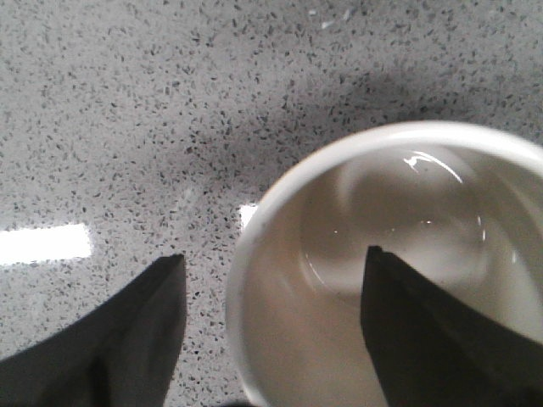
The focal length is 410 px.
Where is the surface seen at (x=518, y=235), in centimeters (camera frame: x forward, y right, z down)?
(16.2, 9.5, 2.0)

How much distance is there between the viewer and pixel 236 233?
0.642 ft

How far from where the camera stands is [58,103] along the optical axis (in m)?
0.202

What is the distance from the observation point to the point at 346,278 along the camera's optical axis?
18.9 cm

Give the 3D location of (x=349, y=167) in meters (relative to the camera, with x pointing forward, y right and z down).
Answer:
(0.182, 0.034, -0.008)

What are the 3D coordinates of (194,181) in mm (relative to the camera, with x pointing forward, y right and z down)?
(196, -36, -1)

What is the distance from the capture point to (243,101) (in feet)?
0.609

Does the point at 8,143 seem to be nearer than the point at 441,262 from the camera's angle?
No

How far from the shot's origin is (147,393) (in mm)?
90

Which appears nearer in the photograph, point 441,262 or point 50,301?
point 441,262

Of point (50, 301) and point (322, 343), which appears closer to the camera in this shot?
point (322, 343)

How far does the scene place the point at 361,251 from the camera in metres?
0.186

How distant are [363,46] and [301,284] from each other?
0.348 ft

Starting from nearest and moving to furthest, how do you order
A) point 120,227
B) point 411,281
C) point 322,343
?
point 411,281
point 322,343
point 120,227

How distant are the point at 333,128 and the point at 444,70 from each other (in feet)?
0.162

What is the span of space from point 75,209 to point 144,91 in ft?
0.228

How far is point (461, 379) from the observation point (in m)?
0.070

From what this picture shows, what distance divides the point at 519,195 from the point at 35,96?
0.216 metres

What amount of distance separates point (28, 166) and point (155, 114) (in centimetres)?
7.4

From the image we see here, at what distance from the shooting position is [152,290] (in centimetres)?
9.3

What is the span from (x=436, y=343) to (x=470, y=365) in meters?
0.011

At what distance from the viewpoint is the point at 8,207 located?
216 millimetres

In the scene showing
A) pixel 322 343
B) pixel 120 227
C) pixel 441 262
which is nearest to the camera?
pixel 322 343
